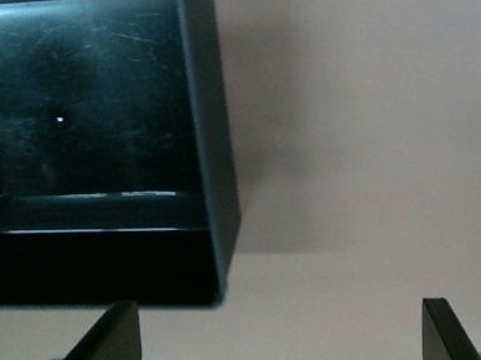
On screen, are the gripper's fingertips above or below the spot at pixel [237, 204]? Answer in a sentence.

The gripper's fingertips appear below the spot at pixel [237, 204] in the photo.

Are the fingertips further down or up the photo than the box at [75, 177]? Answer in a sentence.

In the photo, the fingertips appear further down.

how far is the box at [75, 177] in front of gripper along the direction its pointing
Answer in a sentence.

The forward offset of the box at [75, 177] from the gripper's fingertips along the tool axis is 0.267 m.

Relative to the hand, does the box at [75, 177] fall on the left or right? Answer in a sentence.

The side of the gripper that the box at [75, 177] is on is the left.

